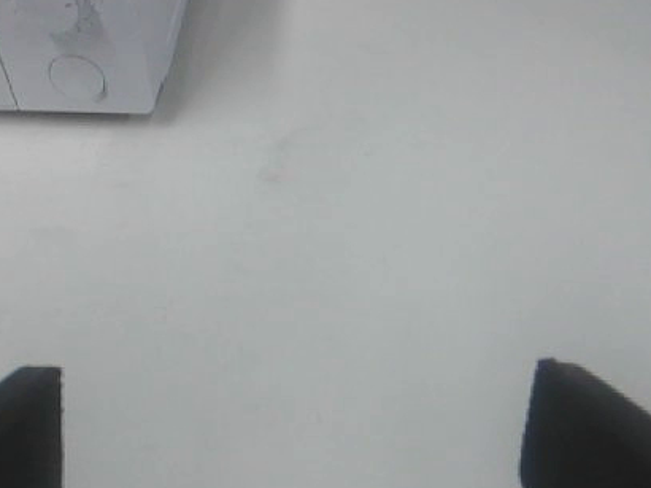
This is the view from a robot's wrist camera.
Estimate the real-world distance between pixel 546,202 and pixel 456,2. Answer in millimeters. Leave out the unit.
222
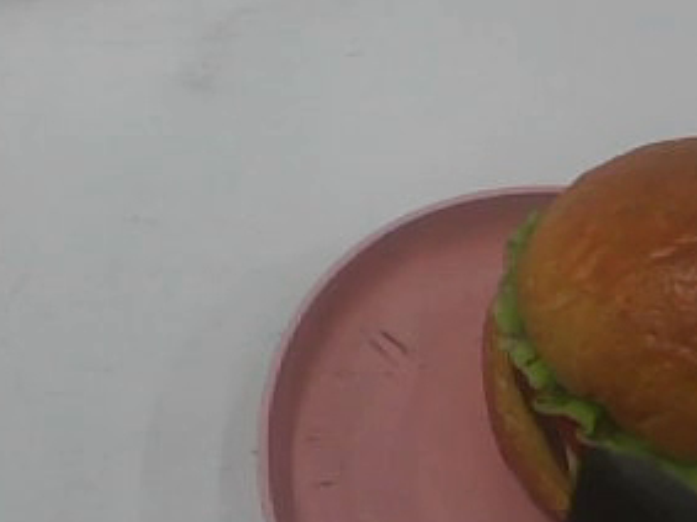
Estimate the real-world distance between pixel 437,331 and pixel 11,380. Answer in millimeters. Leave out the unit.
145
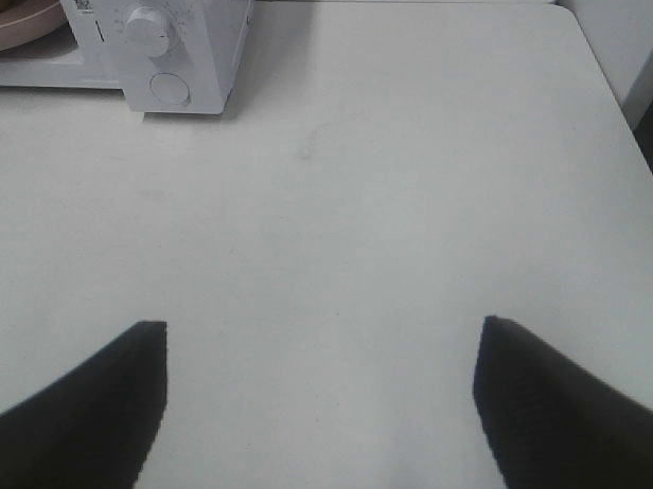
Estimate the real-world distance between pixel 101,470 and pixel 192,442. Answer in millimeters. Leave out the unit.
277
